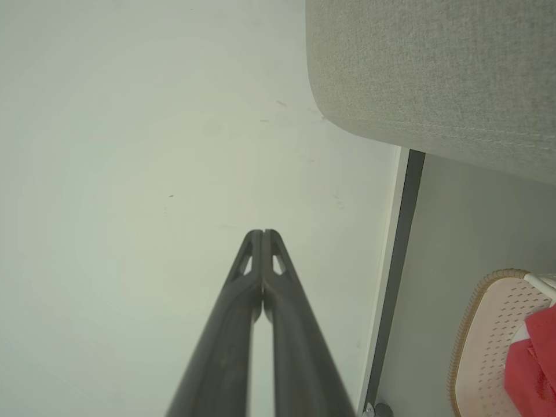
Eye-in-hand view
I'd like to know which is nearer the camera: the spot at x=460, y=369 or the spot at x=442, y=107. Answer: It's the spot at x=442, y=107.
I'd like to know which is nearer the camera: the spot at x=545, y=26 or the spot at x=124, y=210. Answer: It's the spot at x=545, y=26.
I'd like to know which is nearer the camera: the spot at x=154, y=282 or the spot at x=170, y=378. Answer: It's the spot at x=154, y=282.
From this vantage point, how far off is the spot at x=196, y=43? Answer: Maybe 0.532 meters.
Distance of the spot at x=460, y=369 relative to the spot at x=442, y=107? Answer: 0.439 meters
